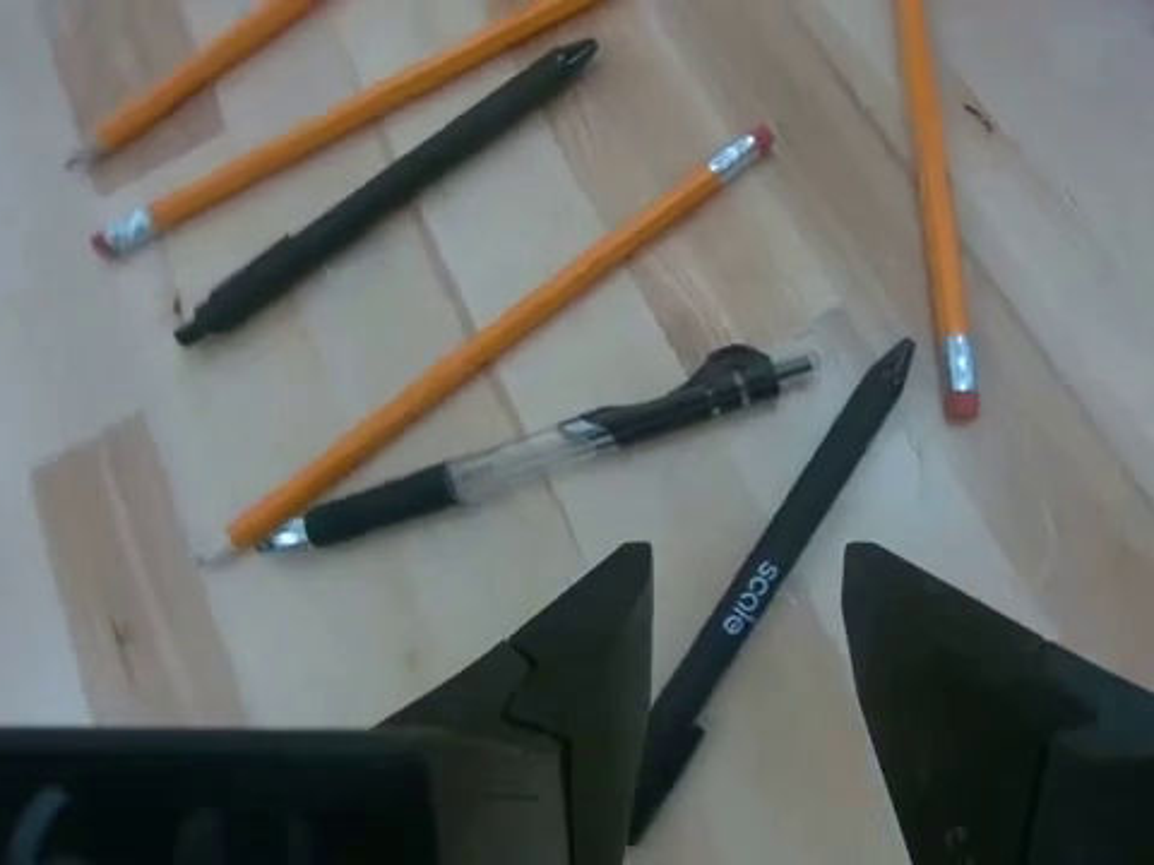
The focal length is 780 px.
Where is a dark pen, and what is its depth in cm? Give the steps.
Position in the image: (734, 383)
Endpoints: (269, 537), (799, 356)
Size in the image = sqrt((799 - 269)^2 + (537 - 356)^2) = 560 px
Real size: about 14.0 cm
Distance = focal length * real size / size in the image = 780 * 14.0 / 560 = 19.5 cm
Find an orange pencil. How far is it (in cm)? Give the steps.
Position in the image: (457, 368)
Endpoints: (204, 563), (768, 130)
Size in the image = sqrt((768 - 204)^2 + (563 - 130)^2) = 711 px
Real size: about 18.7 cm
Distance = focal length * real size / size in the image = 780 * 18.7 / 711 = 20.5 cm
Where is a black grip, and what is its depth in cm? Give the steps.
Position in the image: (409, 496)
Endpoints: (306, 533), (449, 483)
Size in the image = sqrt((449 - 306)^2 + (533 - 483)^2) = 151 px
Real size: about 3.8 cm
Distance = focal length * real size / size in the image = 780 * 3.8 / 151 = 19.6 cm
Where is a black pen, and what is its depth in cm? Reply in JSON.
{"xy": [258, 284], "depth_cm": 21.4}
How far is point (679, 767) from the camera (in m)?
0.170
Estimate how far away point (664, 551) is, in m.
0.187
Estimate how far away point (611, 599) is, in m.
0.084
